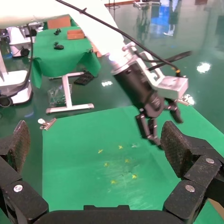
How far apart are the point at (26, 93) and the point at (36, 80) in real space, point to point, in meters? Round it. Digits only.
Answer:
0.6
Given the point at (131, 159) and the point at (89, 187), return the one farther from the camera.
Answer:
point at (131, 159)
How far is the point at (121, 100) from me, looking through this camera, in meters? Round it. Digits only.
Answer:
2.3
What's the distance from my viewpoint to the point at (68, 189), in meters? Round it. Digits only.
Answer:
0.5
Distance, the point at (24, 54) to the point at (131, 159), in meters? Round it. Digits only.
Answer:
3.6
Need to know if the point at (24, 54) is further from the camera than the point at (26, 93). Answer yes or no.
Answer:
yes
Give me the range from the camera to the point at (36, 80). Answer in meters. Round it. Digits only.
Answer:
1.7
